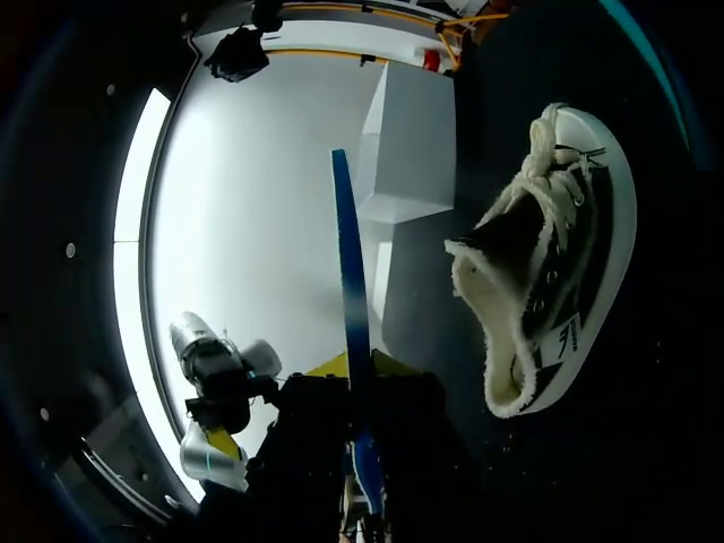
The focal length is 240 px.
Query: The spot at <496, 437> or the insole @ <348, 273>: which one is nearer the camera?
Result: The insole @ <348, 273>
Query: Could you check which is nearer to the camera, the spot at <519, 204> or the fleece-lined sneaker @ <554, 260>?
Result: The fleece-lined sneaker @ <554, 260>
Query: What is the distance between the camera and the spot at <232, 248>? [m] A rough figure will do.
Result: 1.49 meters
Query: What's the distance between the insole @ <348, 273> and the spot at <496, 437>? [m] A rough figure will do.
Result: 0.27 meters
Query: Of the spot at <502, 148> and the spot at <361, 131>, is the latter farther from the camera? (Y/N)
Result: Y
